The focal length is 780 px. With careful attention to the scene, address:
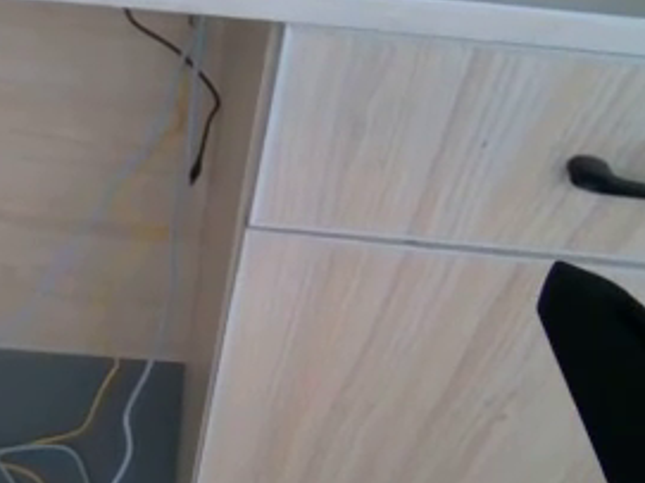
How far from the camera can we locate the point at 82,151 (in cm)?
97.6

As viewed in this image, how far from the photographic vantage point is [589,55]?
1.316 feet

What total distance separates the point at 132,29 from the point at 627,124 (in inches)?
23.15

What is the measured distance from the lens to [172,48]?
0.882 metres

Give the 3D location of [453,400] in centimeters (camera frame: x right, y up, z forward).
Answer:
(9.5, -11.7, 59.4)

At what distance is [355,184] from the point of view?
0.443 meters

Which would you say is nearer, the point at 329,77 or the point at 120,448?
the point at 329,77

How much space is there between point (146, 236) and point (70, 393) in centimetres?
31.3

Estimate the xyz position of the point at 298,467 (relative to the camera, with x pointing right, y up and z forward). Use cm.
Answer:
(-1.8, -18.8, 65.4)

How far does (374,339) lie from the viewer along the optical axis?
21.23 inches

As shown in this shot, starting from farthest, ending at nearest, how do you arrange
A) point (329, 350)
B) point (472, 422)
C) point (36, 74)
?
point (36, 74) > point (472, 422) > point (329, 350)

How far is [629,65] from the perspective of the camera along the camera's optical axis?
406 millimetres

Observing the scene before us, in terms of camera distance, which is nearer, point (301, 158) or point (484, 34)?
point (484, 34)

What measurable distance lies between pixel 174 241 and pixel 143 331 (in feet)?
0.674

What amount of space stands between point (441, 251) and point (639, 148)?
0.112 metres

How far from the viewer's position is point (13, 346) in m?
1.227

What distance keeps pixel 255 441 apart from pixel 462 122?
32.0 centimetres

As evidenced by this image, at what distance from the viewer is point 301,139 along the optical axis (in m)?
0.419

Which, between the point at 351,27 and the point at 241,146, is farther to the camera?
the point at 241,146

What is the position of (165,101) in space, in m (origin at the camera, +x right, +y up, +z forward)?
(-0.181, 0.162, 0.931)

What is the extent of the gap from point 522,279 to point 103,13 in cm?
55.8

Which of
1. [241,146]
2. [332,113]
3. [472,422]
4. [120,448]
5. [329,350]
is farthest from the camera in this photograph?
[120,448]

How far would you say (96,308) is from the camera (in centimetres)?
117.8
